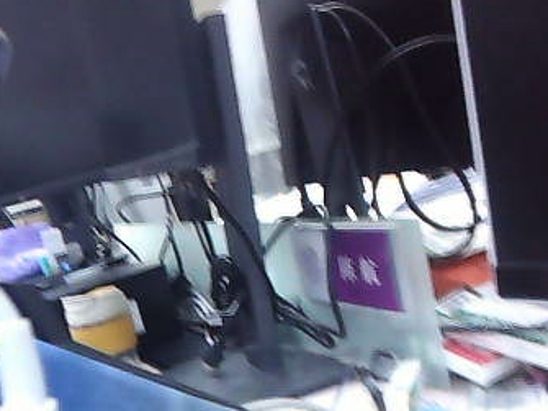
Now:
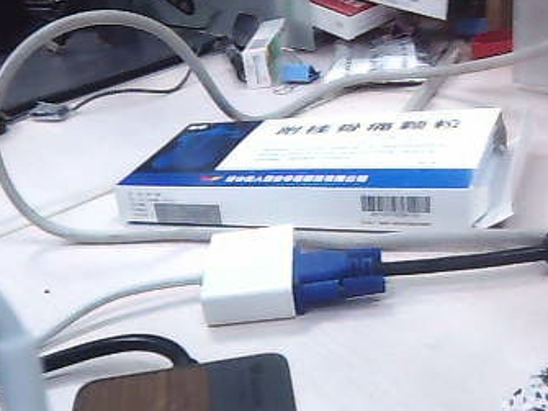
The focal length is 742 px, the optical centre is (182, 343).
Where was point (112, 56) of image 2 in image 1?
[261, 381]
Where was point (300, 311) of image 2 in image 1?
out of view
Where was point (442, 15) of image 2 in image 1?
out of view
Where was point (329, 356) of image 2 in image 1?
out of view
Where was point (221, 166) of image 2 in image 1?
out of view
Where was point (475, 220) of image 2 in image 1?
out of view
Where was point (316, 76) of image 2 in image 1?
out of view
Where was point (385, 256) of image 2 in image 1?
out of view
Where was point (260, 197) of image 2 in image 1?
out of view
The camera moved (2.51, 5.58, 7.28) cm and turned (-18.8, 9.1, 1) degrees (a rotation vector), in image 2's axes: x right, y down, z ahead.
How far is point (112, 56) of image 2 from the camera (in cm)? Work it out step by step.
Same point in image 1: (261, 381)
Lens distortion: small
Corrected for the turn = (261, 381) rotated by (18.8, -9.1, -1) degrees = (141, 132)
Disparity in y = 132 − 56 = 76 px
Pixels from centre = 132 − 343 = -211 px
Depth = (focal length × move down − pixels from centre × move ahead) ÷ disparity = (742 × 5.58 − (-211) × 7.28) ÷ 76 = (4140.36 − (-1536.08)) ÷ 76 = 5676.44 ÷ 76 = 74.7 cm
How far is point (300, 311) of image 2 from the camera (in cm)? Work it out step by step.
Same point in image 1: out of view, so can't triangulate
Estimated depth ≈ 31.3 cm
